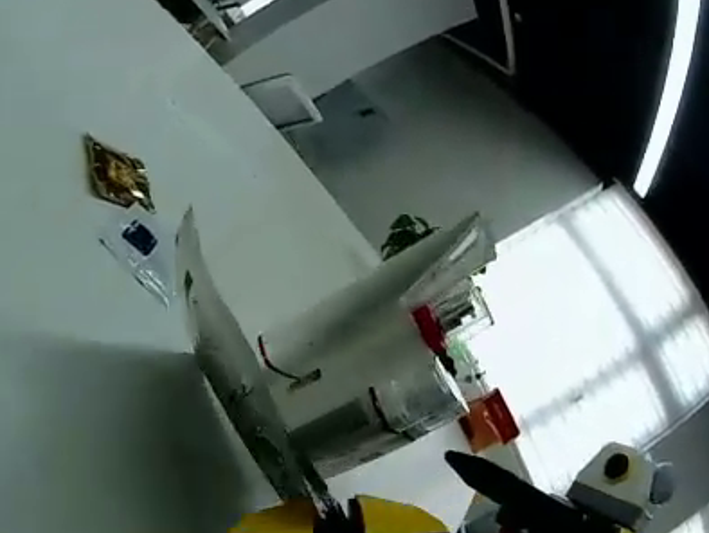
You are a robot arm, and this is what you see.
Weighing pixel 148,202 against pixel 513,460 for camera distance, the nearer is pixel 148,202.
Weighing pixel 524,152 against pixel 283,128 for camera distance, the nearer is pixel 283,128.
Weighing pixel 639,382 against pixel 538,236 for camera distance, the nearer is pixel 639,382.
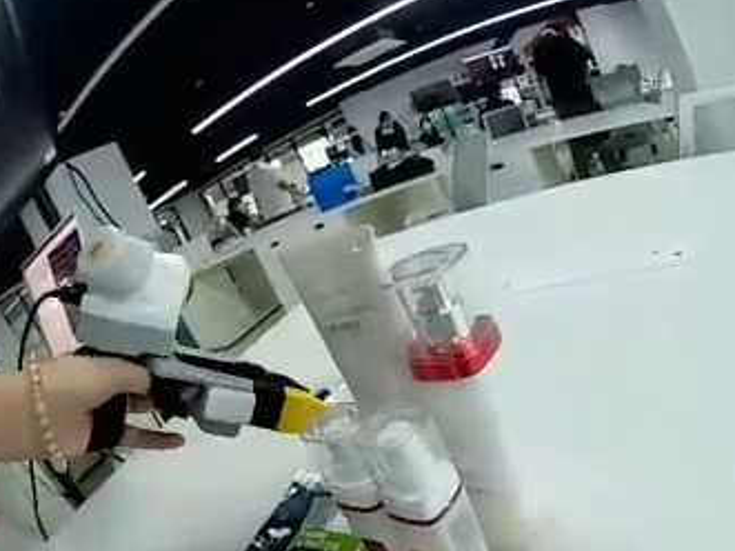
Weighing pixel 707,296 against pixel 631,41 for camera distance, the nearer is pixel 707,296.
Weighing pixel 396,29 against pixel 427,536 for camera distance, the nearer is pixel 427,536.
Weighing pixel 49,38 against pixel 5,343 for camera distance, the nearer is pixel 49,38.
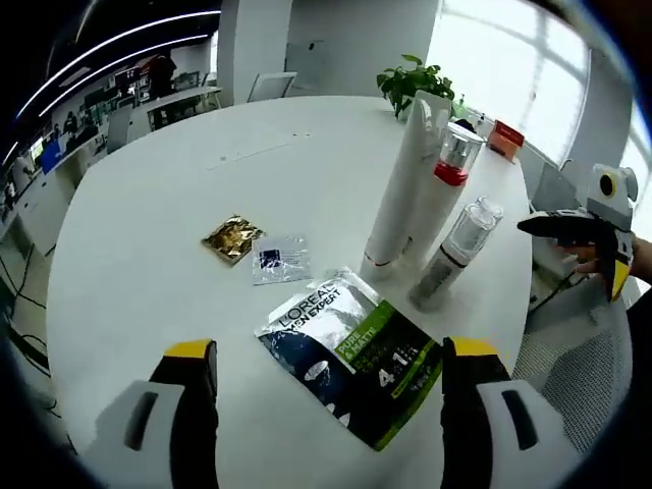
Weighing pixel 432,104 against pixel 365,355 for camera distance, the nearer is pixel 432,104.
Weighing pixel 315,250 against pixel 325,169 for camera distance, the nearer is pixel 315,250.
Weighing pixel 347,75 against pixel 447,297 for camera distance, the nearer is pixel 447,297.
